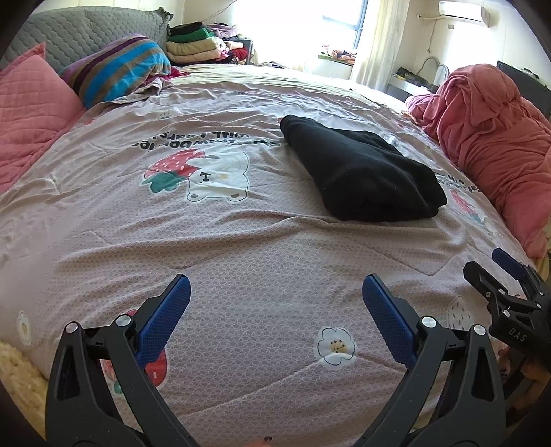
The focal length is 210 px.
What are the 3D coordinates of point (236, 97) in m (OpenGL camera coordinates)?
(-0.111, 0.351, -0.533)

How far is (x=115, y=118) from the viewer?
358mm

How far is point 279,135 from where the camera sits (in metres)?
0.393

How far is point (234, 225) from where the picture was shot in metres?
0.207

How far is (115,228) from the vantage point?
175mm

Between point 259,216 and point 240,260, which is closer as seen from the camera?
point 240,260

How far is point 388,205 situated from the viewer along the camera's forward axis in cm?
22.3

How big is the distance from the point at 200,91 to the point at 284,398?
70.3 centimetres

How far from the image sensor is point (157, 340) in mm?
67

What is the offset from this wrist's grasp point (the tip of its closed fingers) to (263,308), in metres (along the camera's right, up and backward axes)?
(-0.008, -0.032, -0.019)

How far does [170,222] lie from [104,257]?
0.255 ft

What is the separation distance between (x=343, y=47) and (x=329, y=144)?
3.097 metres

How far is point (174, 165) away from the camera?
272 millimetres

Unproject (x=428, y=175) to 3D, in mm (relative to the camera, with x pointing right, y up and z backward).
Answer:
(227, 65, -249)

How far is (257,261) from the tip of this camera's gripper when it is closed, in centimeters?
5.1

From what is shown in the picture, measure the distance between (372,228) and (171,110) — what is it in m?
0.486

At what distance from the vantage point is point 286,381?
0.112 m

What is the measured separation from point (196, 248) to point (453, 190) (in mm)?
544

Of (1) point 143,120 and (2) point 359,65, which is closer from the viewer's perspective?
(1) point 143,120

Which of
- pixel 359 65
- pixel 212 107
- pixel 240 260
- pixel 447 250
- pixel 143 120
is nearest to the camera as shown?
pixel 240 260

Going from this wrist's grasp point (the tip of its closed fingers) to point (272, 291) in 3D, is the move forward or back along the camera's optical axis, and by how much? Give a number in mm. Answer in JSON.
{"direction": "forward", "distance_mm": 30}

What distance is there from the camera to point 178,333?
0.124 meters

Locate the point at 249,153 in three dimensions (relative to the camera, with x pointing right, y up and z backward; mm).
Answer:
(-41, 105, -323)

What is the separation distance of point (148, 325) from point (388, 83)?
11.320ft

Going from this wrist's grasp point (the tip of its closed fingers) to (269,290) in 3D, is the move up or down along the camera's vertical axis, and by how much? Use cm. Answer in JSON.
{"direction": "down", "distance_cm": 2.1}

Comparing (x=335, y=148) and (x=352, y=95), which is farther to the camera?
(x=352, y=95)

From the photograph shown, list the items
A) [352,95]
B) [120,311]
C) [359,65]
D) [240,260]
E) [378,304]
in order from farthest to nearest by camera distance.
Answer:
[359,65] > [352,95] > [240,260] > [120,311] > [378,304]
